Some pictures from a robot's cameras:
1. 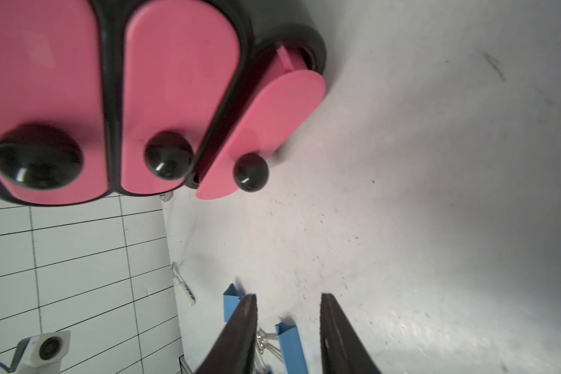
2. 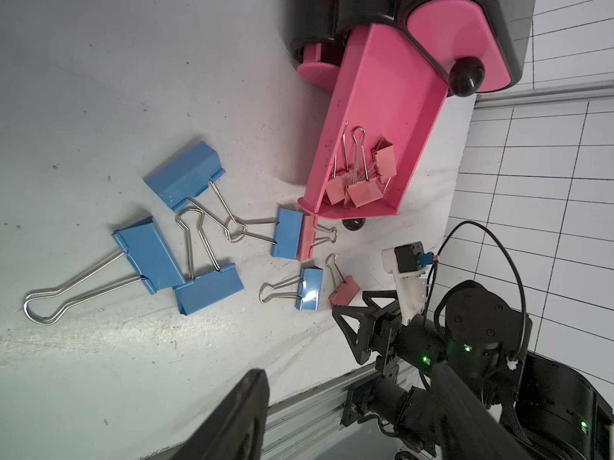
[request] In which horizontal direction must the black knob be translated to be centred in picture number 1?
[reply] right
